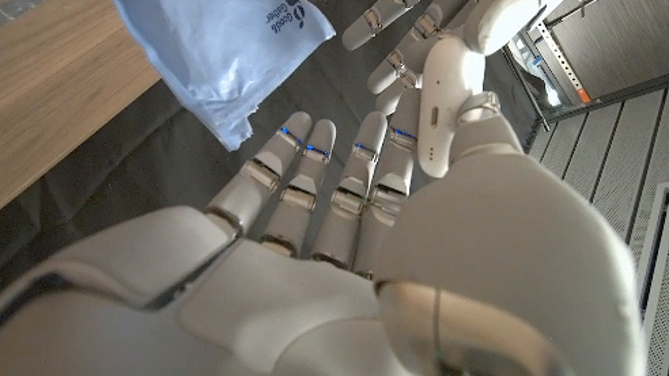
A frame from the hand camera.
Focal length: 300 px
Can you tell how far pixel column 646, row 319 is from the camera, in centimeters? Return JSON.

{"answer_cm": 108.9}

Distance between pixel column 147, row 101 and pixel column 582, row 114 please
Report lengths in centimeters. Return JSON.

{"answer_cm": 263.8}

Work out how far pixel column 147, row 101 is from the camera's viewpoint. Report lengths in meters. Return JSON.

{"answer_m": 0.498}

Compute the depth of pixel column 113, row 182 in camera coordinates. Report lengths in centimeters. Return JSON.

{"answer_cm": 47.2}

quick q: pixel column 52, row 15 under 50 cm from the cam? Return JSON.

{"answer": true}

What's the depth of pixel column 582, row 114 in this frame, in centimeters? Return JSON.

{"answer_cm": 207.4}

